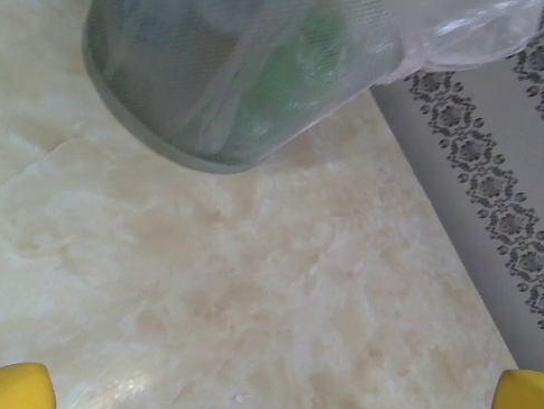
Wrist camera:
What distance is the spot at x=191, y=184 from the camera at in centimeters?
That's 39.0 cm.
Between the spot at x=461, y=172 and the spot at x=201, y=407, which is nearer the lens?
The spot at x=201, y=407 is closest.
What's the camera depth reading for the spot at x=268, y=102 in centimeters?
Somewhere near 32.6 cm.
